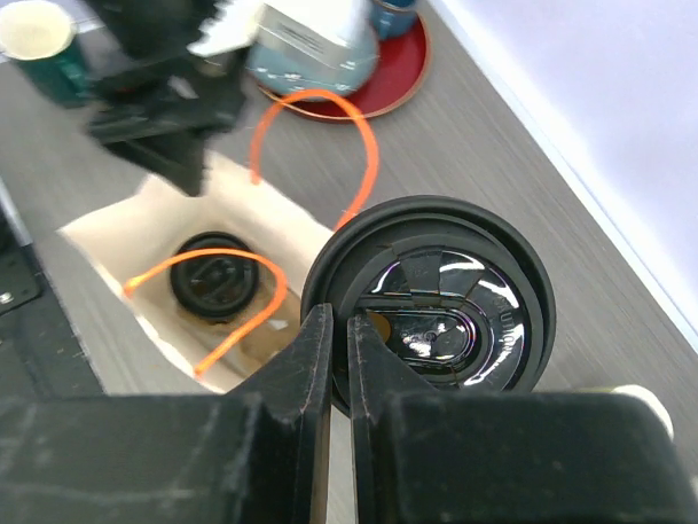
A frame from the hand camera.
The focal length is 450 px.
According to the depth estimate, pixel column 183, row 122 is 9.1 in from the camera.
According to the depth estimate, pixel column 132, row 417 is 1.3 in from the camera.
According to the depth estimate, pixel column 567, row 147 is 28.0 in from the camera.
